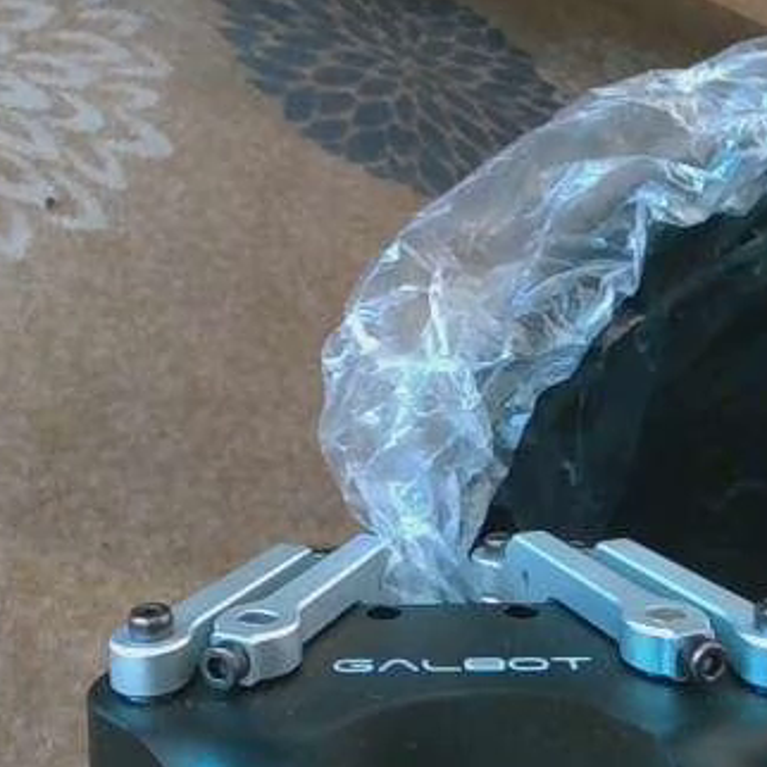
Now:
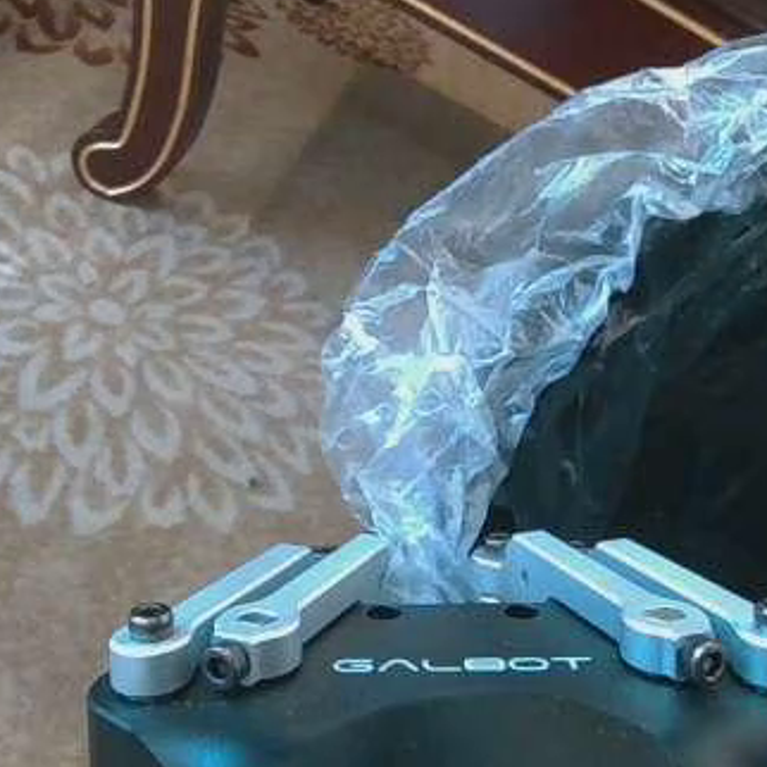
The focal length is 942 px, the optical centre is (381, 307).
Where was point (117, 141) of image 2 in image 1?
out of view
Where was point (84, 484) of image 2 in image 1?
out of view
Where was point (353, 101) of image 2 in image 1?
out of view
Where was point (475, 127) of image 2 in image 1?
out of view
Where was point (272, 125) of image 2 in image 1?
out of view
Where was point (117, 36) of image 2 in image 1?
out of view
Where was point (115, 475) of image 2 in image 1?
out of view
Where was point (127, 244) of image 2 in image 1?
out of view
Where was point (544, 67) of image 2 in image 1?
out of view
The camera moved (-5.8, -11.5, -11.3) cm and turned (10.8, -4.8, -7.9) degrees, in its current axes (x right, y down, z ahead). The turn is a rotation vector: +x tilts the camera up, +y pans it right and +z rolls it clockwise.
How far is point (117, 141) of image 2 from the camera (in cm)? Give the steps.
Match in image 1: out of view, so can't triangulate
Depth ≈ 87.4 cm
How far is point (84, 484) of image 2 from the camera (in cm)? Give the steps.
Match in image 1: out of view, so can't triangulate
Depth ≈ 67.0 cm
